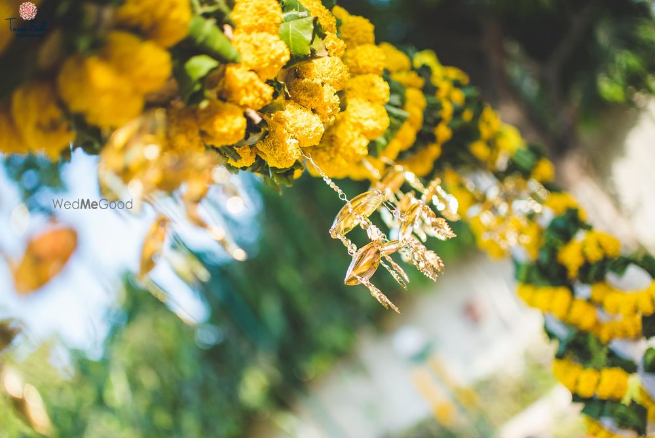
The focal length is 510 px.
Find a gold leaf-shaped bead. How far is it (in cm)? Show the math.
Pixel: (44, 259)
Opposite edges: (16, 290), (72, 229)
Span in the image = √((72 - 16)² + (290 - 229)²) = 83 px
Actual span ≈ 4.6 cm
Distance from the camera = focal length × actual span / span in the image = 510 × 4.6 / 83 = 28.3 cm
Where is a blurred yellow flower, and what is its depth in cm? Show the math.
Pixel: (97, 92)
Opposite edges: (61, 69), (136, 116)
Span in the image = √((136 - 61)² + (116 - 69)²) = 89 px
Actual span ≈ 4.9 cm
Distance from the camera = focal length × actual span / span in the image = 510 × 4.9 / 89 = 28.1 cm
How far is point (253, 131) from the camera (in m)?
0.36
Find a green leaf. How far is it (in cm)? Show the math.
Pixel: (211, 40)
Opposite edges: (190, 22), (238, 61)
Span in the image = √((238 - 190)² + (61 - 22)²) = 62 px
Actual span ≈ 4.0 cm
Distance from the camera = focal length × actual span / span in the image = 510 × 4.0 / 62 = 32.9 cm
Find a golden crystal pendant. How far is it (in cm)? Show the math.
Pixel: (397, 221)
Opposite edges: (344, 282), (434, 180)
Span in the image = √((434 - 344)² + (282 - 180)²) = 136 px
Actual span ≈ 11.3 cm
Distance from the camera = focal length × actual span / span in the image = 510 × 11.3 / 136 = 42.4 cm
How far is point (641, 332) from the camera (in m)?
0.52
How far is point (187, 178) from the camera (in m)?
0.31
